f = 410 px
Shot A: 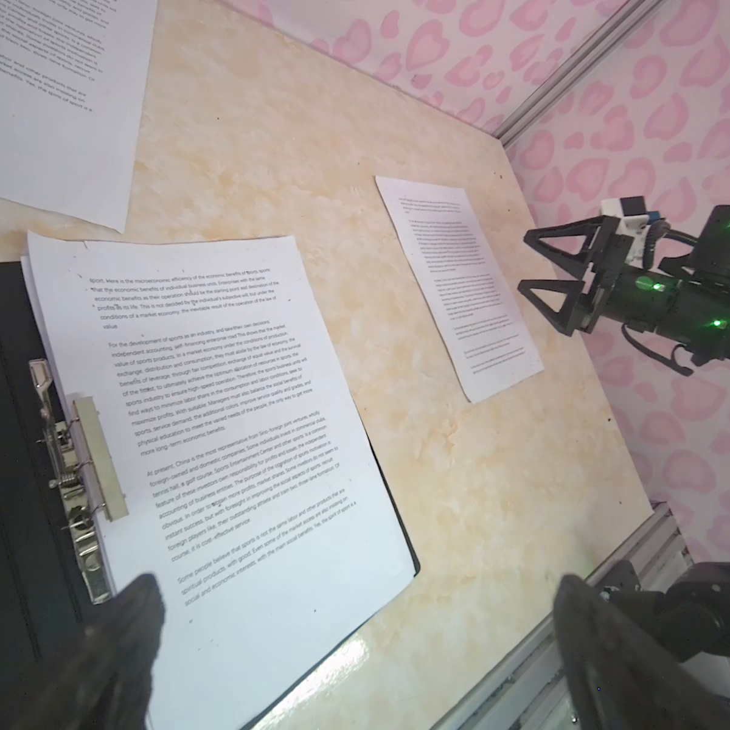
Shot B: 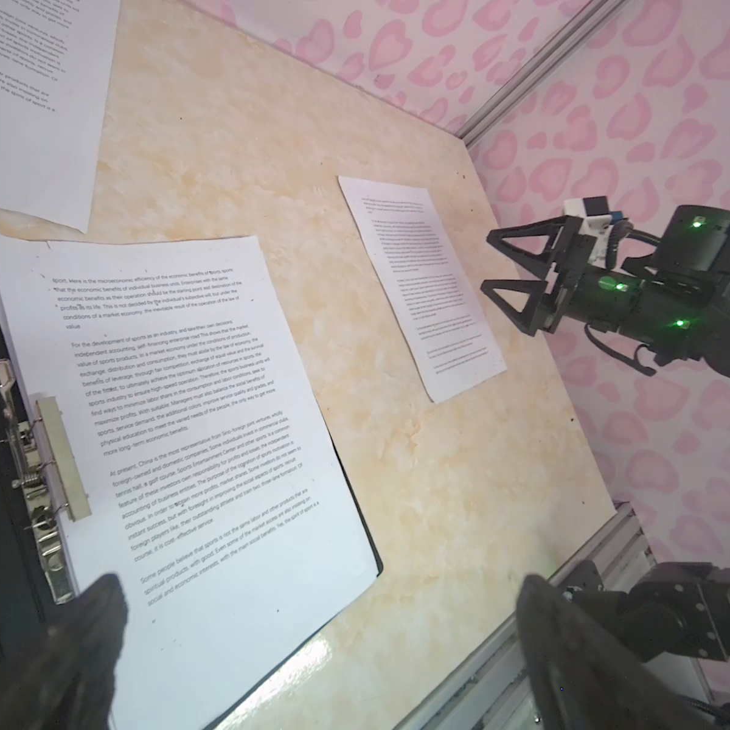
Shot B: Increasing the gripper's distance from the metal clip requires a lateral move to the right.
